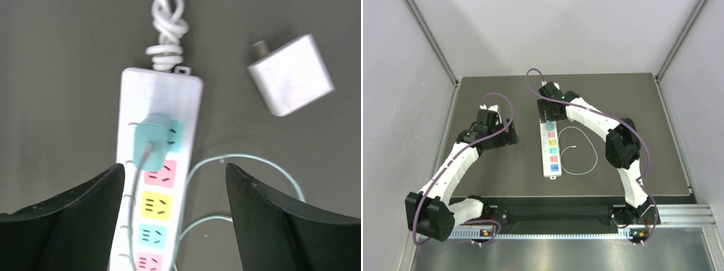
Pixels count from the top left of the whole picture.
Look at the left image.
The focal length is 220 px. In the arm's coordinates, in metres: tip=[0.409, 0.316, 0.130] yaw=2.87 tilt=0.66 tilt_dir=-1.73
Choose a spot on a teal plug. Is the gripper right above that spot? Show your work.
Teal plug: pixel (151, 141)
Spot straight below the gripper: (182, 141)
Gap right in the image ≈ -0.023 m
Gap up in the image ≈ 0.009 m
Image right, in the arm's axes = (cos(yaw), sin(yaw)) = (cos(2.87), sin(2.87)) = (-0.963, 0.268)
Image up, in the arm's axes = (-sin(yaw), cos(yaw)) = (-0.268, -0.963)
Move = gap right × image right + gap up × image up = -0.023 × (-0.963, 0.268) + 0.009 × (-0.268, -0.963) = (0.020, -0.015) m
Goal = tip + move = (0.409, 0.316) + (0.020, -0.015) = (0.429, 0.301) m
Length of the move = √(0.020² + (-0.015)²) = 0.025 m
Lined up (within 0.02 m)? 0.025 ≥ 0.02, so no
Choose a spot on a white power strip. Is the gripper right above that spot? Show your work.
White power strip: pixel (164, 90)
Spot straight below the gripper: (182, 141)
Gap right in the image ≈ -0.018 m
Gap up in the image ≈ 0.049 m
Image right, in the arm's axes = (cos(yaw), sin(yaw)) = (cos(2.87), sin(2.87)) = (-0.963, 0.268)
Image up, in the arm's axes = (-sin(yaw), cos(yaw)) = (-0.268, -0.963)
Move = gap right × image right + gap up × image up = -0.018 × (-0.963, 0.268) + 0.049 × (-0.268, -0.963) = (0.004, -0.052) m
Goal = tip + move = (0.409, 0.316) + (0.004, -0.052) = (0.413, 0.264) m
Length of the move = √(0.004² + (-0.052)²) = 0.052 m
Lined up (within 0.02 m)? 0.052 ≥ 0.02, so no
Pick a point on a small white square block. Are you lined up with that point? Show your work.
Small white square block: pixel (291, 74)
Spot straight below the gripper: (182, 141)
Gap right in the image ≈ 0.097 m
Gap up in the image ≈ 0.065 m
Image right, in the arm's axes = (cos(yaw), sin(yaw)) = (cos(2.87), sin(2.87)) = (-0.963, 0.268)
Image up, in the arm's axes = (-sin(yaw), cos(yaw)) = (-0.268, -0.963)
Move = gap right × image right + gap up × image up = 0.097 × (-0.963, 0.268) + 0.065 × (-0.268, -0.963) = (-0.111, -0.037) m
Goal = tip + move = (0.409, 0.316) + (-0.111, -0.037) = (0.298, 0.279) m
Length of the move = √((-0.111)² + (-0.037)²) = 0.117 m
Lined up (within 0.02 m)? 0.117 ≥ 0.02, so no
